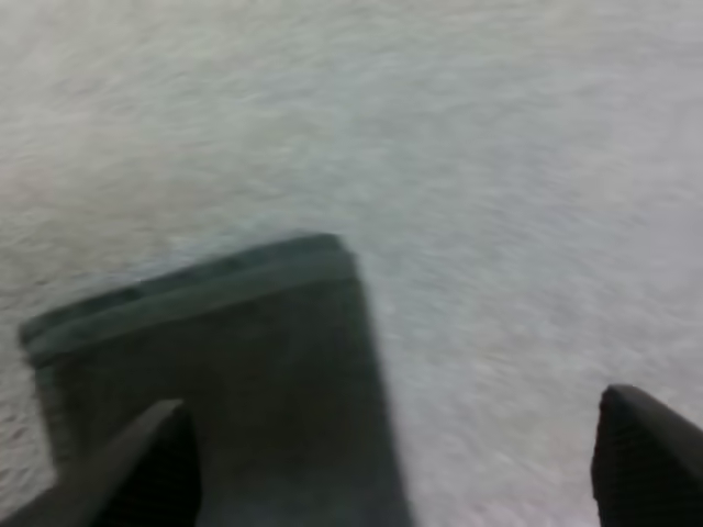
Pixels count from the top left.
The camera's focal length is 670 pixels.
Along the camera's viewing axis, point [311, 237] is 29.0 centimetres out.
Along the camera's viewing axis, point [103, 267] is 30.7 centimetres out.
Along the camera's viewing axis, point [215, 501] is 26.9 centimetres out.
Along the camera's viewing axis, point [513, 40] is 33.5 centimetres out.
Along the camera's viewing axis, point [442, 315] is 30.9 centimetres out.
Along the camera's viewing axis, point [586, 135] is 32.7 centimetres out.
